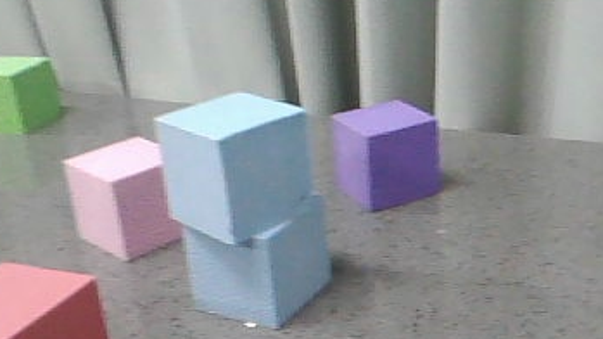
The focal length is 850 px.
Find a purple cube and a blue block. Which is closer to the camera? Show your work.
Purple cube: at (386, 142), depth ≈ 60.6 cm
Blue block: at (237, 163), depth ≈ 44.2 cm
Depths: 44.2 < 60.6
Closer to the camera: blue block
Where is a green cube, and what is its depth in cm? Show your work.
Position in the image: (11, 94)
Opposite edges: (9, 57), (9, 132)
Span in the image = 132 - 57 = 75 px
Real span ≈ 7.3 cm
Distance from the camera = focal length · real span / span in the image = 850 · 7.3 / 75 = 82.7 cm
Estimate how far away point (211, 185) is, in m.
0.45
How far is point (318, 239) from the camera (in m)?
0.51
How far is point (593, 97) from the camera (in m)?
0.72
